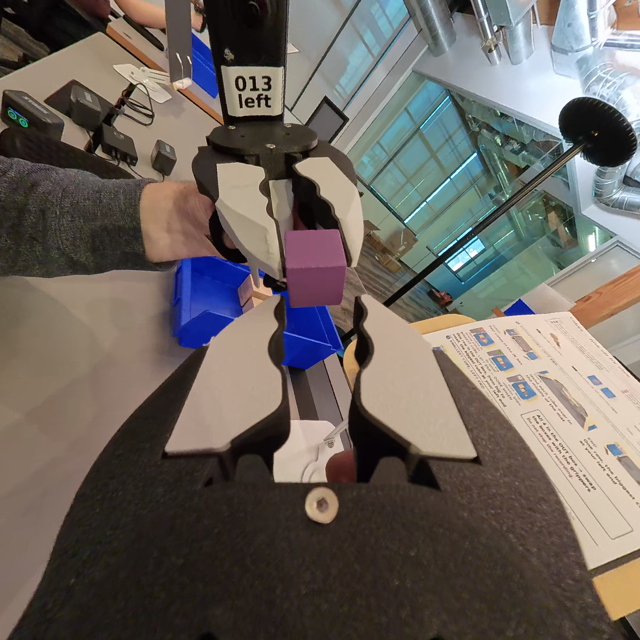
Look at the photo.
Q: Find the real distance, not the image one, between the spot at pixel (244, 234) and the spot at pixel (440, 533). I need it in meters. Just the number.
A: 0.122
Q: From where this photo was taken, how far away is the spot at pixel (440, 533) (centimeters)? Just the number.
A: 4.6
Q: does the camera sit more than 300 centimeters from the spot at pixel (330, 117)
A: No.
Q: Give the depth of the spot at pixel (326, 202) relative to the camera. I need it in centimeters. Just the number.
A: 13.9
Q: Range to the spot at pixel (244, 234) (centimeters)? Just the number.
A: 12.4
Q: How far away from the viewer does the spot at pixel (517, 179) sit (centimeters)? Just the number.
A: 467.9
